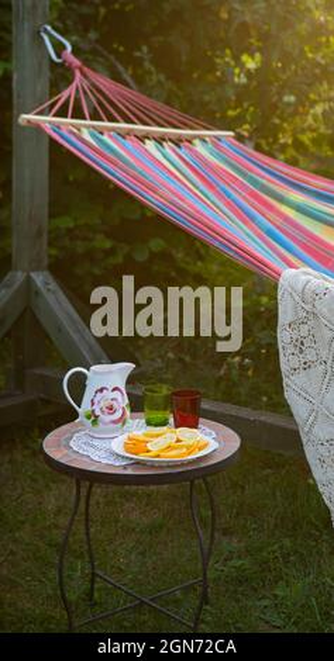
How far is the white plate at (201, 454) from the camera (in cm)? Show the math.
Opposite edges: (111, 446), (218, 447)
True span ≈ 20.6 cm
Apparent span = √((218 − 111)² + (447 − 446)²) = 107 px
Focal length ≈ 960 px
Distance = focal length × true span ÷ apparent span = 960 × 20.6 ÷ 107 = 184.8 cm
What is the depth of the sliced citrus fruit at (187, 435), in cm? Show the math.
Opposite edges: (176, 431), (199, 435)
True span ≈ 4.8 cm
Apparent span = √((199 − 176)² + (435 − 431)²) = 23 px
Distance = focal length × true span ÷ apparent span = 960 × 4.8 ÷ 23 = 200.3 cm
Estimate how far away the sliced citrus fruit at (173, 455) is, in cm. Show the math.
Opposite edges: (160, 456), (186, 454)
True span ≈ 4.9 cm
Apparent span = √((186 − 160)² + (456 − 454)²) = 26 px
Distance = focal length × true span ÷ apparent span = 960 × 4.9 ÷ 26 = 180.9 cm
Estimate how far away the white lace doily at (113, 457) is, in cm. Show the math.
Opposite edges: (75, 452), (211, 430)
True span ≈ 28.1 cm
Apparent span = √((211 − 75)² + (452 − 430)²) = 138 px
Distance = focal length × true span ÷ apparent span = 960 × 28.1 ÷ 138 = 195.5 cm
